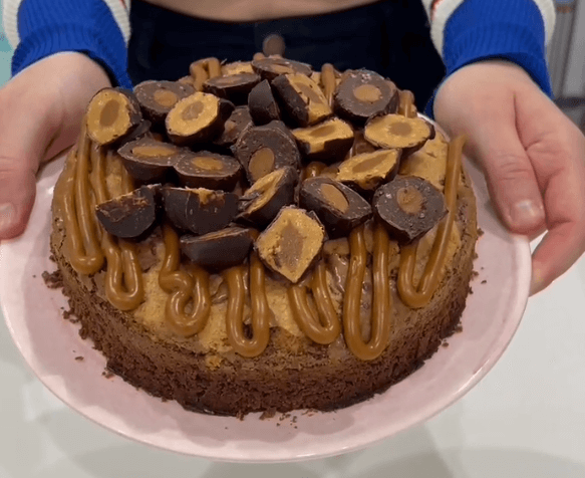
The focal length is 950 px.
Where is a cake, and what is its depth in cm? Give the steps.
Position in the image: (264, 236)
Edges: (53, 227), (475, 242)
Span in the image = sqrt((475 - 53)**2 + (242 - 227)**2) = 422 px
Physical span ~ 21.0 cm
Distance from the camera = focal length * physical span / span in the image = 950 * 21.0 / 422 = 47.3 cm
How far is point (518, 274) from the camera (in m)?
0.507
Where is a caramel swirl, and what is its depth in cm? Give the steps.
Position in the image: (439, 243)
Edges: (410, 305), (465, 139)
Span in the image = sqrt((465 - 410)**2 + (305 - 139)**2) = 175 px
Physical span ~ 8.7 cm
Distance from the camera = focal length * physical span / span in the image = 950 * 8.7 / 175 = 47.2 cm
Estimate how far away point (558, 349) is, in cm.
63.8
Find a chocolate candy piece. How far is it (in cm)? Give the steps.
Position in the image: (291, 242)
Edges: (275, 271), (308, 212)
Span in the image = sqrt((308 - 275)**2 + (271 - 212)**2) = 68 px
Physical span ~ 3.2 cm
Distance from the camera = focal length * physical span / span in the image = 950 * 3.2 / 68 = 44.7 cm
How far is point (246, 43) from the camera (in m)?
0.679
